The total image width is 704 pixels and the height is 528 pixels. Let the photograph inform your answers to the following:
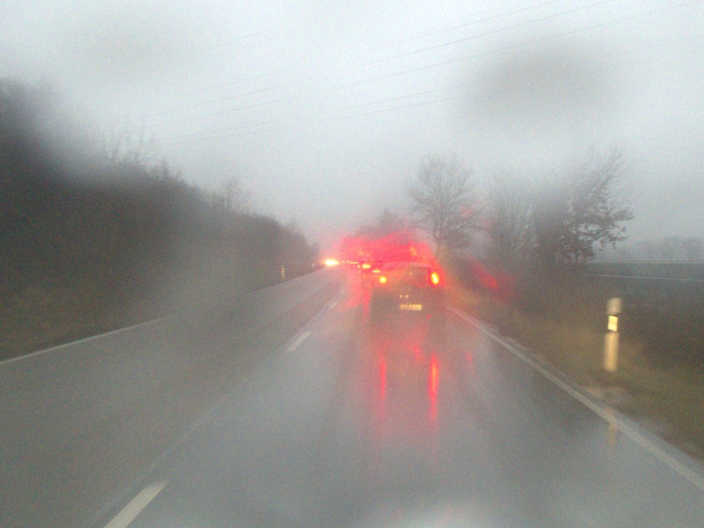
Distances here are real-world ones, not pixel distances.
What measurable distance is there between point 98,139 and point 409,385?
18.0 metres

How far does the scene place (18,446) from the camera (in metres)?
7.11

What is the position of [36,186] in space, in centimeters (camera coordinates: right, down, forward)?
(-935, -220, 2554)

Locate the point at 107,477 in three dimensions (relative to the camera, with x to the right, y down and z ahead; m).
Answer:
(-1.73, 1.45, 6.10)

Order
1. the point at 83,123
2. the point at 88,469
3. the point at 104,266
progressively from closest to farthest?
1. the point at 88,469
2. the point at 83,123
3. the point at 104,266

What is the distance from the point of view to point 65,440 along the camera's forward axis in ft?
24.0

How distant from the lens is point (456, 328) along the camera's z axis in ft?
58.2

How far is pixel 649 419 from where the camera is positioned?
8333mm

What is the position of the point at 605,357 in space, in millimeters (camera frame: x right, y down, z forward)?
(3461, 1213, 11284)

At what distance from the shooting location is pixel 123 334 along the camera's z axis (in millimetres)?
17955

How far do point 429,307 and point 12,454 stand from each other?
11.7m

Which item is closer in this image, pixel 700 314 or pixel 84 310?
pixel 700 314

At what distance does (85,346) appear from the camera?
1532 cm

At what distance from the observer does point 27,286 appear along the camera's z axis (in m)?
23.8

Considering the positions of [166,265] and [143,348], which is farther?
[166,265]

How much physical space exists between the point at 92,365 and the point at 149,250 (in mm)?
27492

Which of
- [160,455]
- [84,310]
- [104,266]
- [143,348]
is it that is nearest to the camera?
[160,455]

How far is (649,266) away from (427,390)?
290 inches

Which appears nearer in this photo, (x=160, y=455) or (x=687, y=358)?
(x=160, y=455)

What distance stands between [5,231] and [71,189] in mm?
5451

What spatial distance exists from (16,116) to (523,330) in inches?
658

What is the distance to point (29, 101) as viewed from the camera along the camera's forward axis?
89.9 ft

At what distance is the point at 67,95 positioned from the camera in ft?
94.6
